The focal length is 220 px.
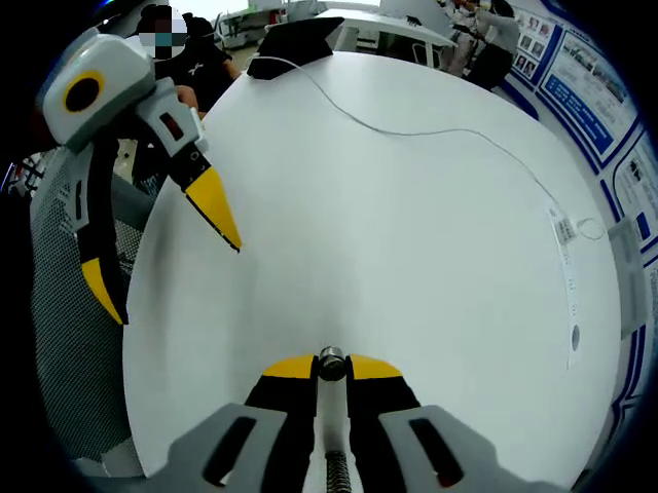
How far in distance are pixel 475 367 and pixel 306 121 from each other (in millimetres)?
334

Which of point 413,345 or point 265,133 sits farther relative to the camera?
point 265,133

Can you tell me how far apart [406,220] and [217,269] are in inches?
6.95

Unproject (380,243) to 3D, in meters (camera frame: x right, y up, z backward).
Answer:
(0.041, 0.009, -0.184)

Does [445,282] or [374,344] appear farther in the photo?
[445,282]

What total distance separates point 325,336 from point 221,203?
0.380ft

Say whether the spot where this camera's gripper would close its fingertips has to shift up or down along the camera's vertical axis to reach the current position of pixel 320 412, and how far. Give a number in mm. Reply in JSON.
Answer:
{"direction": "down", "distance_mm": 57}

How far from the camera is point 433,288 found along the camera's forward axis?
17.2 centimetres

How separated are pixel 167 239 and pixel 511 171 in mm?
483

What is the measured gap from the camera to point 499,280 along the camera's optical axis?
176mm

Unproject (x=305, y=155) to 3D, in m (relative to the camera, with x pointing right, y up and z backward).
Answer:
(-0.029, 0.108, -0.219)

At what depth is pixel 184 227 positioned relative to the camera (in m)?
0.182

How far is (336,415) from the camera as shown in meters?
0.132

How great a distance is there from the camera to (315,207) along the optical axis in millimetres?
194

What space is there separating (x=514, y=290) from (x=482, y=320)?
64mm

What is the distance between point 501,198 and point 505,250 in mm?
79

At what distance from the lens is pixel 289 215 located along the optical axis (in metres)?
0.190

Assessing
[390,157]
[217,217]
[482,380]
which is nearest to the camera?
[217,217]

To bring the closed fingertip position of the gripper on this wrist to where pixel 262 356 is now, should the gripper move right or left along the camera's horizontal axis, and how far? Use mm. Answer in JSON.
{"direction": "left", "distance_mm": 57}

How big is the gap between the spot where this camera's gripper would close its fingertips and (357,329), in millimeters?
36

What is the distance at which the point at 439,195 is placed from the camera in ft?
0.683

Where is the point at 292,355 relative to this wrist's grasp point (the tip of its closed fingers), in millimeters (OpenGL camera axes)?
(-34, -14, -23)

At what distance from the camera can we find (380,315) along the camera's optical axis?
16.2 cm

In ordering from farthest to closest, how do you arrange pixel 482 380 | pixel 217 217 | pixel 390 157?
pixel 390 157
pixel 482 380
pixel 217 217

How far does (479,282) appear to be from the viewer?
17.5 cm

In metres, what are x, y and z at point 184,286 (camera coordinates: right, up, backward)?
(-0.133, -0.028, -0.161)

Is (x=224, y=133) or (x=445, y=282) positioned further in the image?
(x=224, y=133)
